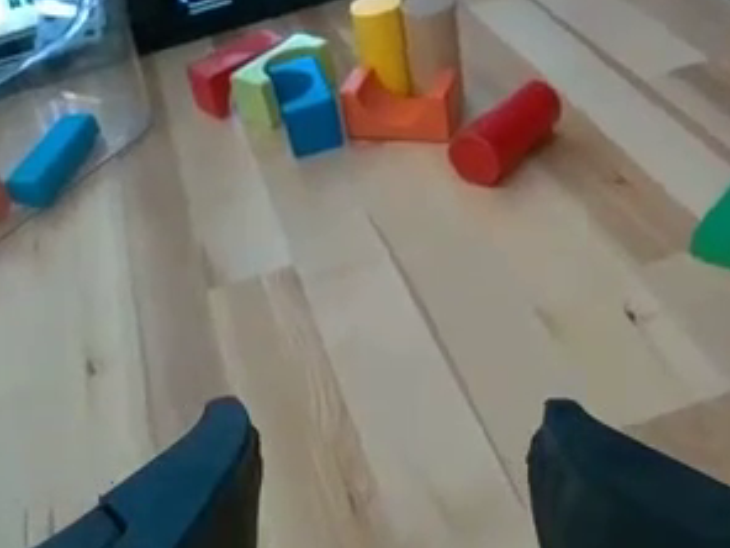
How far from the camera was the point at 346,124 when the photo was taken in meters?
0.458

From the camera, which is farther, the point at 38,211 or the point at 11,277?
the point at 38,211

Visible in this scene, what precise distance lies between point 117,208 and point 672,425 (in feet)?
1.020

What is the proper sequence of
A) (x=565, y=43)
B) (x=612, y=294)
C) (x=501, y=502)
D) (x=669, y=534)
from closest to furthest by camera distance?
(x=669, y=534) → (x=501, y=502) → (x=612, y=294) → (x=565, y=43)

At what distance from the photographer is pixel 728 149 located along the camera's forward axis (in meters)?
0.404

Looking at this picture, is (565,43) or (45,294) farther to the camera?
(565,43)

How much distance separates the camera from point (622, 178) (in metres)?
0.397

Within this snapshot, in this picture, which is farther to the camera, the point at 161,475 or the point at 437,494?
the point at 437,494

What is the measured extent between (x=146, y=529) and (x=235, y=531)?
0.019 metres

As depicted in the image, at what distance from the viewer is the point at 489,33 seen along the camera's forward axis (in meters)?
0.537

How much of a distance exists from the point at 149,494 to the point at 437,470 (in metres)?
0.223

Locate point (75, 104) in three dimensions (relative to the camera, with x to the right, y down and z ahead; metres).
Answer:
(-0.172, -0.100, 0.467)

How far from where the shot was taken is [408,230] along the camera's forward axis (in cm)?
39.3

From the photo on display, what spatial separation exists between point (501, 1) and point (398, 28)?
153 mm

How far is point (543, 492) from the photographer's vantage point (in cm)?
10.0

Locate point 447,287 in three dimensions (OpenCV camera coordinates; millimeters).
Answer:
(36, 6, 358)

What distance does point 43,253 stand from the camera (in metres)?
0.426

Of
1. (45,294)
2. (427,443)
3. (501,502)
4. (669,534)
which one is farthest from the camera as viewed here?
(45,294)

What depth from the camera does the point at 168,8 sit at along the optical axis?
23.54 inches

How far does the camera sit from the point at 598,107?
44.9 centimetres

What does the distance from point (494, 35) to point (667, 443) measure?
33.0 cm

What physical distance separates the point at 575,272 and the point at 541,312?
0.028 metres

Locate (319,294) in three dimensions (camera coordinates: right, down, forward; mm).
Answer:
(-22, 10, 367)
